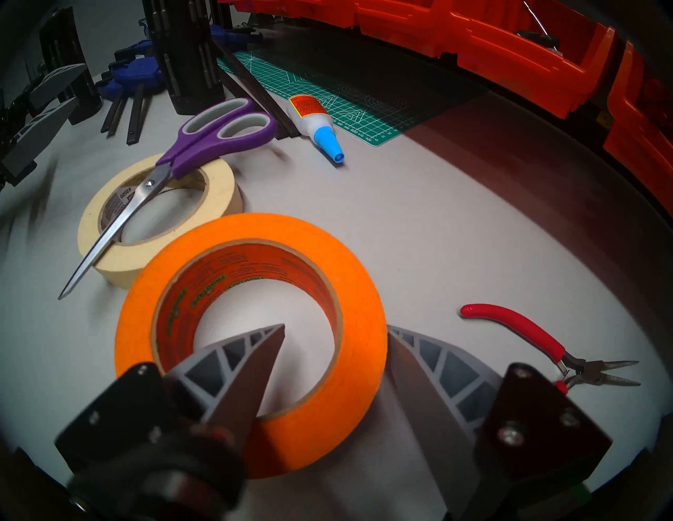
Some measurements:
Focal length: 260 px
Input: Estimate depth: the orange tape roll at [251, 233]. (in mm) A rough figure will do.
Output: 124 mm.
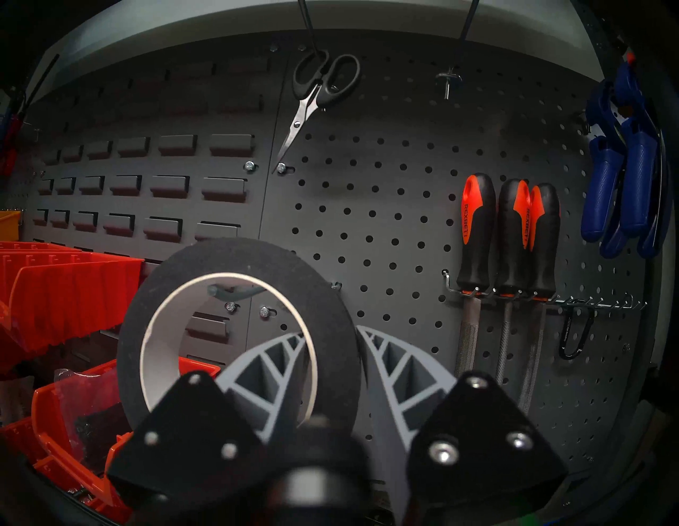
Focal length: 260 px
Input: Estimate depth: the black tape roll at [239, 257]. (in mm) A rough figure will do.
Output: 112 mm.
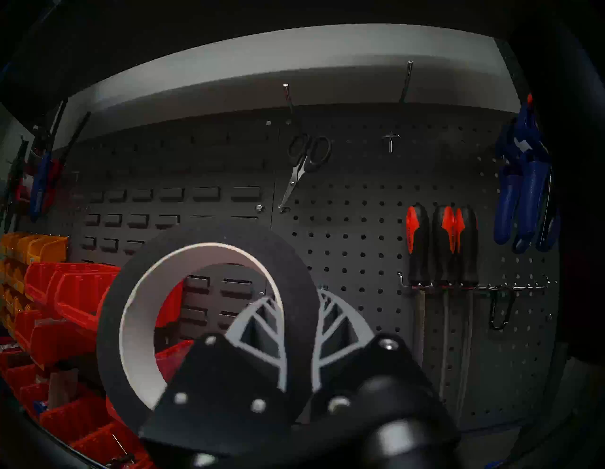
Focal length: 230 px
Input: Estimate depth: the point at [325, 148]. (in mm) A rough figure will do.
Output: 323 mm.
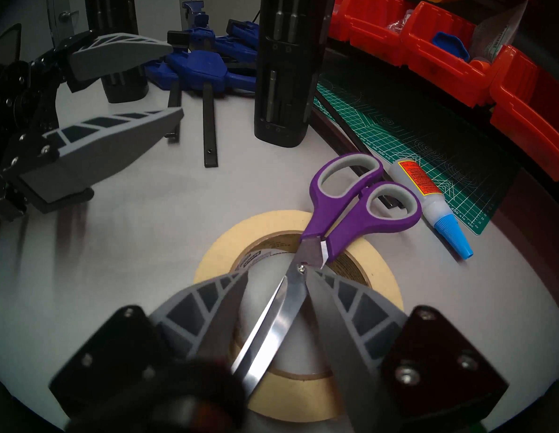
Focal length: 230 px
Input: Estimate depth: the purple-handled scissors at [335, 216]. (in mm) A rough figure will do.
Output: 141 mm.
